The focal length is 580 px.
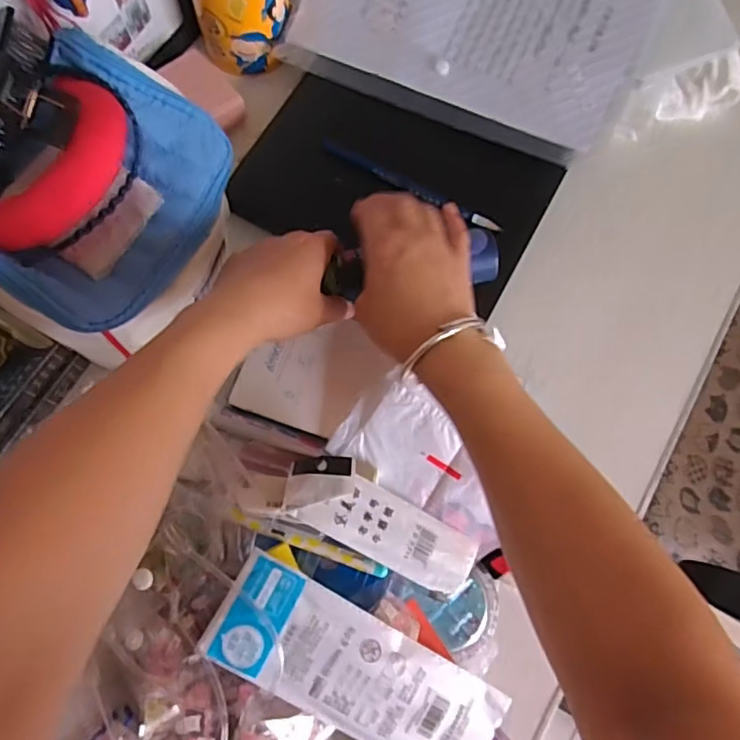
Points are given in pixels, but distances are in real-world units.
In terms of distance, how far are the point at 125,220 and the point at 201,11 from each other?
0.252 metres

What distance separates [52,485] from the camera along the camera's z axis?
0.763 ft

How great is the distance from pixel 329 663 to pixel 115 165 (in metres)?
0.349

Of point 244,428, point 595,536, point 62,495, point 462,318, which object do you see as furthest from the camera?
point 244,428

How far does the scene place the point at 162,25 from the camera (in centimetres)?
54.8

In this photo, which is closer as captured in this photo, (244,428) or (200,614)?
(200,614)

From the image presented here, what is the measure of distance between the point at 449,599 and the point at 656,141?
0.464 m

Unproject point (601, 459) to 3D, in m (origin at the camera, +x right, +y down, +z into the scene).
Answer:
(0.187, 0.072, 0.470)

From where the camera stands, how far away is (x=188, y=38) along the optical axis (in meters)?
0.570

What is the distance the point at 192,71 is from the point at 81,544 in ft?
1.499

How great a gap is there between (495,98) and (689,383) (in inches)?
11.73

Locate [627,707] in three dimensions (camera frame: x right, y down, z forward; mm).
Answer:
(108, 142, 244)

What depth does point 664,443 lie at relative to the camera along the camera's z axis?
1.577ft

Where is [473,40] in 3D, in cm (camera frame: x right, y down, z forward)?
(9.2, -29.3, 51.8)

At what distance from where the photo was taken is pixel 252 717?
0.375 meters

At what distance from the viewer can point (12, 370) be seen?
442 millimetres

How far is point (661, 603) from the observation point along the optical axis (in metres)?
0.251

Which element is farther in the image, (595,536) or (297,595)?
(297,595)

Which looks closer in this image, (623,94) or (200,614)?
(200,614)

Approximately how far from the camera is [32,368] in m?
0.445

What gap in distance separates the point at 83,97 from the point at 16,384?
0.706ft

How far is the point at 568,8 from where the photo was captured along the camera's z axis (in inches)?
20.05

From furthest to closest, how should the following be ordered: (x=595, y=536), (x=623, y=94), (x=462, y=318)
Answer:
(x=623, y=94) → (x=462, y=318) → (x=595, y=536)
